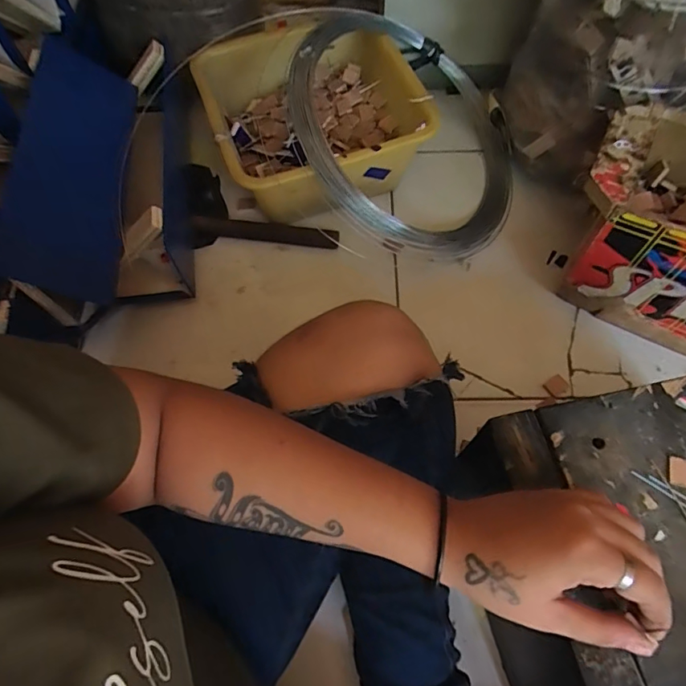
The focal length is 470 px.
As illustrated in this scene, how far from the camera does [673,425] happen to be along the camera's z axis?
0.327 metres

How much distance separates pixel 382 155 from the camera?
58.2 centimetres

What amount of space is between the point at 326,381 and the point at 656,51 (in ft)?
1.664

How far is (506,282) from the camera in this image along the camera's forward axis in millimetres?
633

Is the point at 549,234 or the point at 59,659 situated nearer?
the point at 59,659

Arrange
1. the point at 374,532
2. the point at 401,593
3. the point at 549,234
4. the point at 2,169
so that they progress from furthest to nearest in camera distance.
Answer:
the point at 549,234 → the point at 2,169 → the point at 401,593 → the point at 374,532

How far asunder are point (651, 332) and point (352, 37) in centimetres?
54.7

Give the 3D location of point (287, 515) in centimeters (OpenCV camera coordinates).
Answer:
(-3.2, 10.1, 27.7)

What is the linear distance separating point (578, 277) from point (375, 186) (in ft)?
0.944

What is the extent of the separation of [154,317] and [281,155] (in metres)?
0.275

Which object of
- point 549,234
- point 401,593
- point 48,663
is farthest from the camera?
point 549,234

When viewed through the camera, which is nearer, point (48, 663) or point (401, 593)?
point (48, 663)

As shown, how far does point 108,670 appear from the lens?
0.165 metres

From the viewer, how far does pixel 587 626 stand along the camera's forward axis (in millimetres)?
250

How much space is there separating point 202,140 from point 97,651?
674 millimetres

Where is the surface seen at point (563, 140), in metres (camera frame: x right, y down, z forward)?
(0.282, -0.259, 0.602)

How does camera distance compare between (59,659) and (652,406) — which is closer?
(59,659)

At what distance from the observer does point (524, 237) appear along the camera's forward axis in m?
0.649

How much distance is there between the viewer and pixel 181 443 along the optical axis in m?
0.271

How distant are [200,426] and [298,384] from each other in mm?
119

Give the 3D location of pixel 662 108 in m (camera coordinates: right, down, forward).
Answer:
(0.342, -0.251, 0.505)

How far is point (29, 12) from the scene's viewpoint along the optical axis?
565 millimetres

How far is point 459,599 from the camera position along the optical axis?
46.4cm
